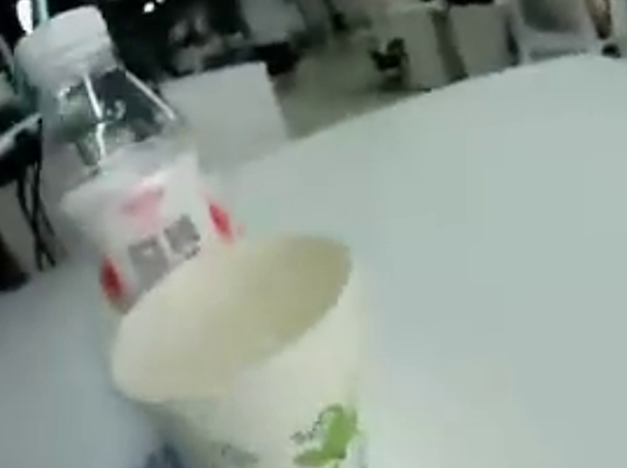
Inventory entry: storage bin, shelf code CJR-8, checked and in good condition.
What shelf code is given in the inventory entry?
The shelf code is CJR-8.
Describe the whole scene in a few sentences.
A paper cup with a green design and a clear bottle with a white cap stand together on a pale tabletop. The view is tilted and blurry. Behind the table is a cluttered room with dark and light objects that are hard to make out.
Need depth of the spot at (329,296) from the camera. In mm, please. Number only.
122
From this vantage point, how far off is the paper cup at pixel (250,376)? In mm, please. Number only.
105
how far apart the spot at (171,334) and the spot at (546,80)
In mm, please. Number only.
687
Determine the distance from the spot at (411,178) to the paper cup at pixel (250,376). In mm, please. Number only.
314
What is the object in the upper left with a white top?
It is a clear plastic bottle with a white cap and a white and red label.
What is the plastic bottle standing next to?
The bottle is next to a paper cup.
